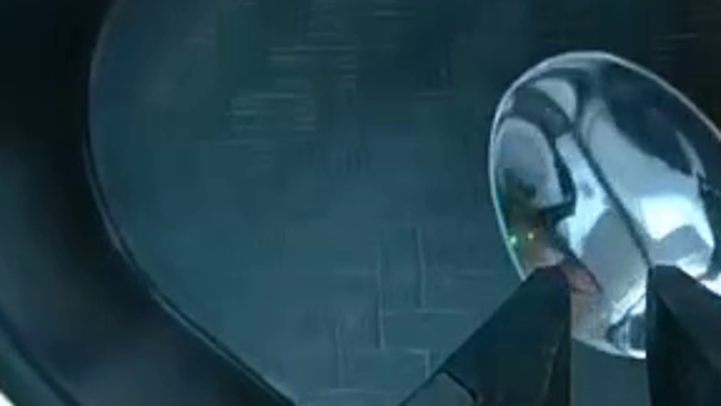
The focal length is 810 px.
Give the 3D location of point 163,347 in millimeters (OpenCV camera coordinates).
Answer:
(-36, 27, 167)

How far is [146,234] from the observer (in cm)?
16.8

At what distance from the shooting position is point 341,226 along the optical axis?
0.516 ft

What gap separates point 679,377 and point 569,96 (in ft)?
0.210

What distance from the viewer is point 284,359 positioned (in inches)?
6.64

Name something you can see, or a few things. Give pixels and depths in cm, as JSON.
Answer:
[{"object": "spoon", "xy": [624, 211], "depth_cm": 13.2}]

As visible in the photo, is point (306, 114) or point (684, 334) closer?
point (684, 334)

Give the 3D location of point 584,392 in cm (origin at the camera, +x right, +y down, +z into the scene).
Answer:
(4.3, 3.7, 15.3)

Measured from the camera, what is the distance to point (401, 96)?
0.482 feet

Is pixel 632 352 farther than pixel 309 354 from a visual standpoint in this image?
No

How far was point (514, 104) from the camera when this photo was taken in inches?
5.50

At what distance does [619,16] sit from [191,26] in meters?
0.076

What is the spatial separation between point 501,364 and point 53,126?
0.113m

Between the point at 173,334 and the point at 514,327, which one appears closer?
the point at 514,327

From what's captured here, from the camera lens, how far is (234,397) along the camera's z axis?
0.551ft

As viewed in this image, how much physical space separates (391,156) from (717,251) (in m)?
0.060

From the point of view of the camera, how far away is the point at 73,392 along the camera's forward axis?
0.512 feet

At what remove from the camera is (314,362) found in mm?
167
